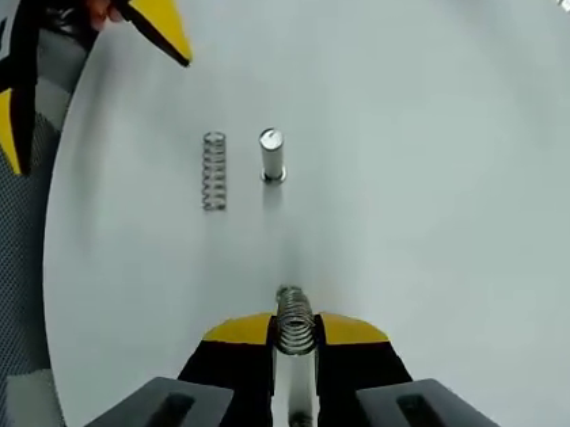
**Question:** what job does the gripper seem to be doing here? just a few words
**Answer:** picking up or placing a spring

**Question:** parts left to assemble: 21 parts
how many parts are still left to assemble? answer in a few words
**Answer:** 21 parts

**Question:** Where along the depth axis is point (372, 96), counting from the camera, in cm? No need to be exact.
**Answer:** 21cm

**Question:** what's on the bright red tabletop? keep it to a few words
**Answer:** the tabletop is white, not red

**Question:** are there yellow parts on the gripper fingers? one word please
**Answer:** yes

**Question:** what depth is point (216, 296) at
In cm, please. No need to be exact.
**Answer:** 18cm

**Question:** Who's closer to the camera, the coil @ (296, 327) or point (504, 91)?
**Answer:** The coil @ (296, 327)

